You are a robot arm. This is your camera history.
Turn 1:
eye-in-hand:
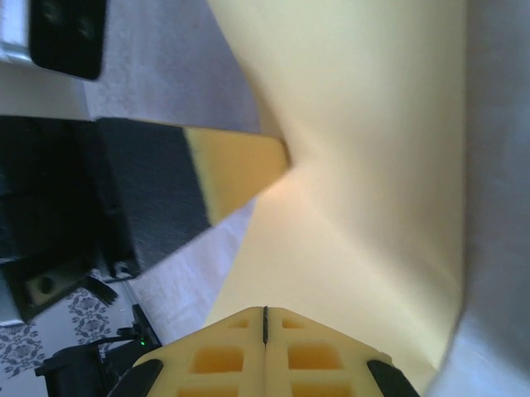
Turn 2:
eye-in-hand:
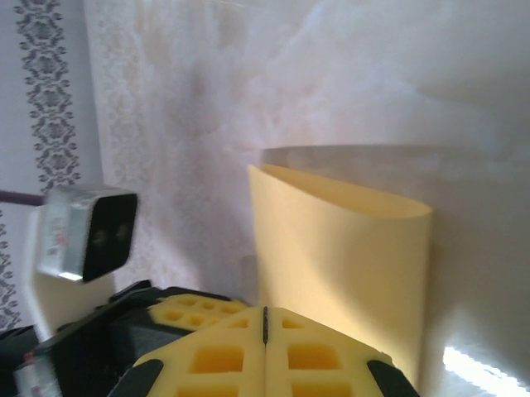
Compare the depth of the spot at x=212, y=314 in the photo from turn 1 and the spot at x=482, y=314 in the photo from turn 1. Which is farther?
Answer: The spot at x=212, y=314 in the photo from turn 1
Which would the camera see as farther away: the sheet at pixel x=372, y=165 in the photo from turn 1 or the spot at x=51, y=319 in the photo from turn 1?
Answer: The spot at x=51, y=319 in the photo from turn 1
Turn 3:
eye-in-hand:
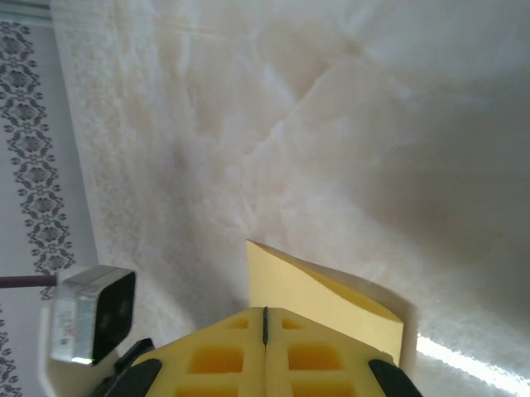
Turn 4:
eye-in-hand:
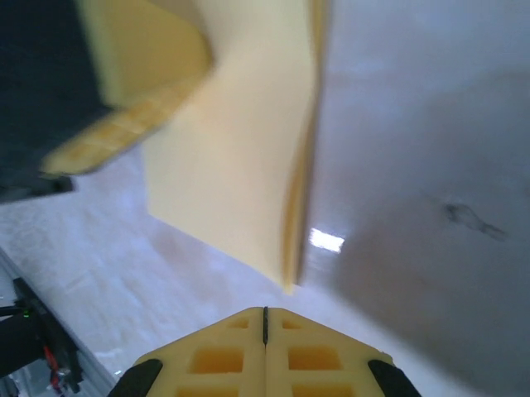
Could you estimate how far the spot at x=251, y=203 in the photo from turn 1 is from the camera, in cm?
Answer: About 16.6 centimetres
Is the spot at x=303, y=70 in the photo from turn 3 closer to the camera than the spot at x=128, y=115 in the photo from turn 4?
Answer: No
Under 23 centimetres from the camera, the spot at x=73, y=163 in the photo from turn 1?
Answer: Yes
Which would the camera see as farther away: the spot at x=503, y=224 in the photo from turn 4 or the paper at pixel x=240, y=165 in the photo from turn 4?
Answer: The paper at pixel x=240, y=165 in the photo from turn 4
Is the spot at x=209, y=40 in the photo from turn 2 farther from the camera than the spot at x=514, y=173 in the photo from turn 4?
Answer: Yes
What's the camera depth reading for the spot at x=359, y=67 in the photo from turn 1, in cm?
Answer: About 9.7 centimetres
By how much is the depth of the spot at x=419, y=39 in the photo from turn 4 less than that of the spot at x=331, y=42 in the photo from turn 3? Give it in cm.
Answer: 4.1 centimetres
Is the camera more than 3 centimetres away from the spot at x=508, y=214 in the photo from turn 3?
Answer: Yes
